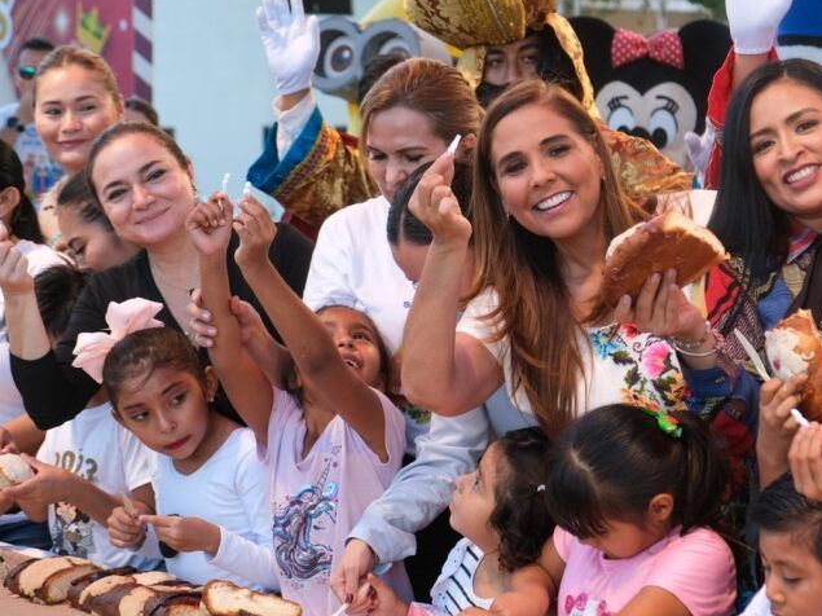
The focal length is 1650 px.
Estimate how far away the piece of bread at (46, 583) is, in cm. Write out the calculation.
Edge pixels: (11, 573), (95, 573)
Real size ~ 18.2 cm
Size in pixels = 95 - 11 = 84 px
Depth = focal length * real size / size in pixels = 1650 * 18.2 / 84 = 357.5 cm
